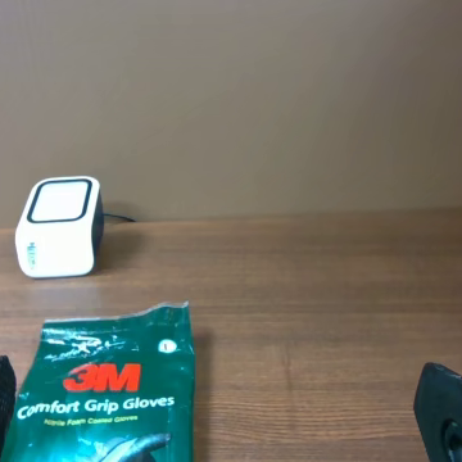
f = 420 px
How far in front of the end effector tip, along its axis, is the scanner in centimeters? Number only. 36.5
Where's the scanner relative to the claw, left or right? left
